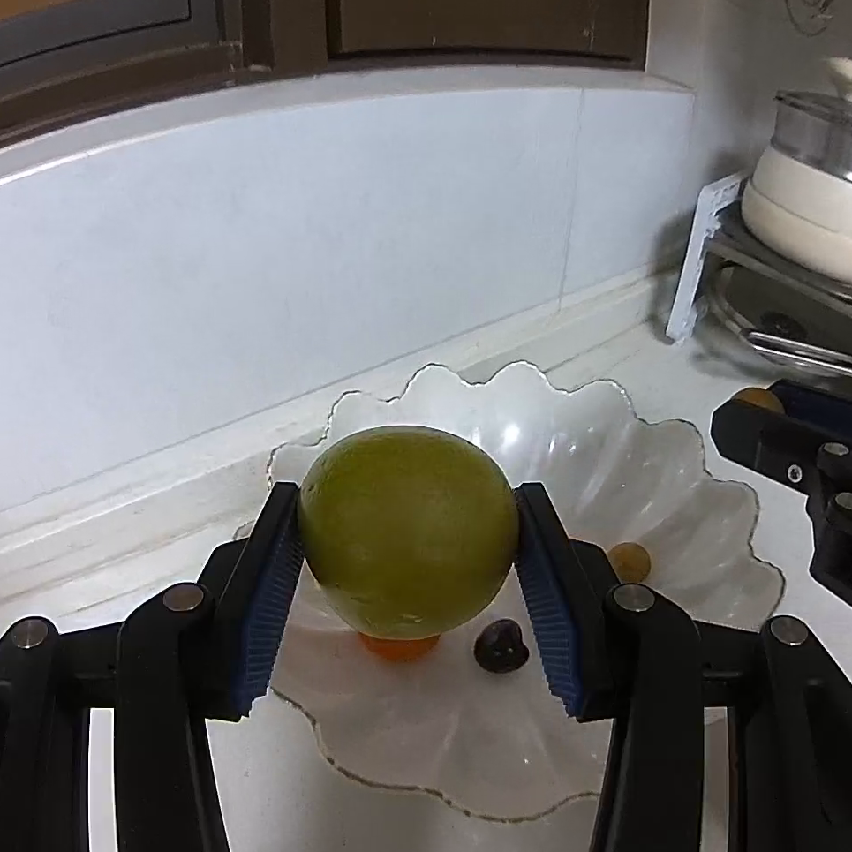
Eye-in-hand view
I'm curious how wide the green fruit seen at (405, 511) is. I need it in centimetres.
That'd be about 4.1 cm.

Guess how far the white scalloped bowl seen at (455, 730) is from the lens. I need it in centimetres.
Maybe 21.4 cm.

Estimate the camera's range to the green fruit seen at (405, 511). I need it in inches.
The depth is 3.6 in.

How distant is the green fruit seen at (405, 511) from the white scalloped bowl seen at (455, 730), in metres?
My estimate is 0.197 m.

